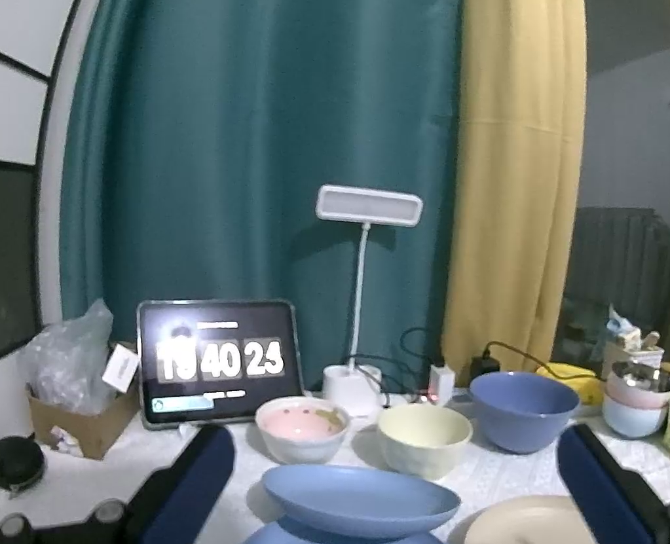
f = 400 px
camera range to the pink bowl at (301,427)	20.3 inches
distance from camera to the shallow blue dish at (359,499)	14.7 inches
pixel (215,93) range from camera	23.0 inches
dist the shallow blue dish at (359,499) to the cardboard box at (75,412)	13.8 inches
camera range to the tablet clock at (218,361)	22.0 inches
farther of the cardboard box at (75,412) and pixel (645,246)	pixel (645,246)
